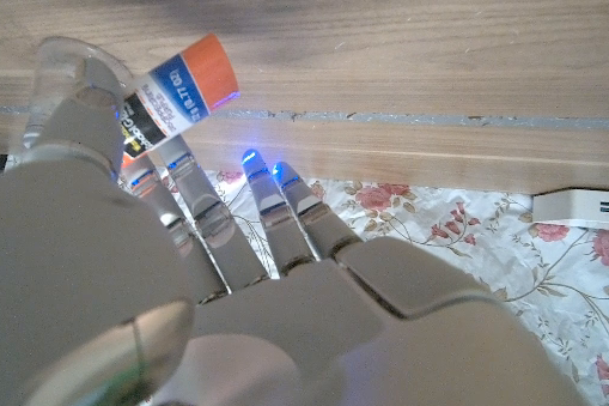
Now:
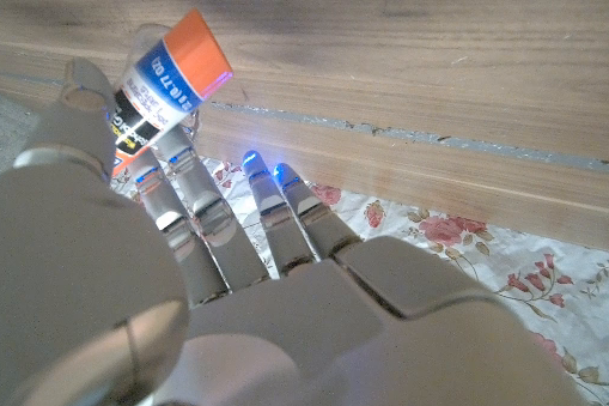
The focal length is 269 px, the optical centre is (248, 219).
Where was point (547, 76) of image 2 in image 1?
[408, 52]
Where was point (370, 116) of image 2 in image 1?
[286, 104]
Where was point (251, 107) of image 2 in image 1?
hidden
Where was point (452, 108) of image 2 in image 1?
[349, 87]
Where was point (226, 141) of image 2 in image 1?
hidden
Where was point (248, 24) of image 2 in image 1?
[151, 29]
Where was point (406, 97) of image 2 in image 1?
[310, 82]
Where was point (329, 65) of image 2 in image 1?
[236, 60]
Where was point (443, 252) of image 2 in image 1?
[378, 217]
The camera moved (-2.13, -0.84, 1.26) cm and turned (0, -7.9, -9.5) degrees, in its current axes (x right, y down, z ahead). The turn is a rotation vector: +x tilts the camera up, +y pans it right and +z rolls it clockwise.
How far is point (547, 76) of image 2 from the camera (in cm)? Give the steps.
Match in image 1: (408, 52)
Lens distortion: small, but non-square pixels can throw off triangulation
Depth: about 15.3 cm
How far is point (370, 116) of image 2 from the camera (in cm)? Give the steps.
Match in image 1: (286, 104)
Lens distortion: small, but non-square pixels can throw off triangulation
Depth: about 24.9 cm
